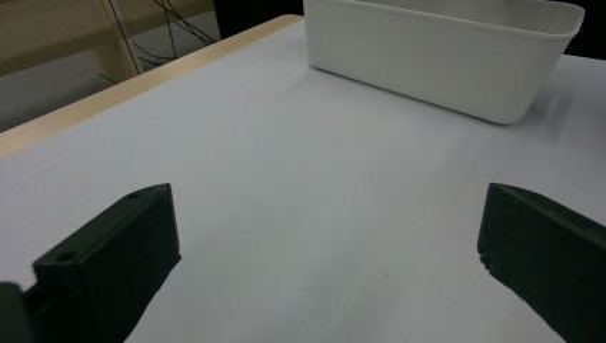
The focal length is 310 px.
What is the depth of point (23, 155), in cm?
29.9
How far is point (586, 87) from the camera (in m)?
0.382
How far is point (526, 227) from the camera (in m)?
0.073
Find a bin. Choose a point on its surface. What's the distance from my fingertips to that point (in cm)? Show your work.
Where the fingertips would meet: at (331, 189), depth: about 11.2 cm
Bin: at (442, 65), depth: about 31.5 cm
Forward = object depth - fingertip depth = 31.5 - 11.2 = 20.3 cm
Right of the fingertips: about 13.3 cm
Down from the fingertips: about -11.5 cm
Distance = sqrt(forward^2 + right^2 + down^2) = sqrt(20.3^2 + 13.3^2 + (-11.5)^2) = 26.9 cm
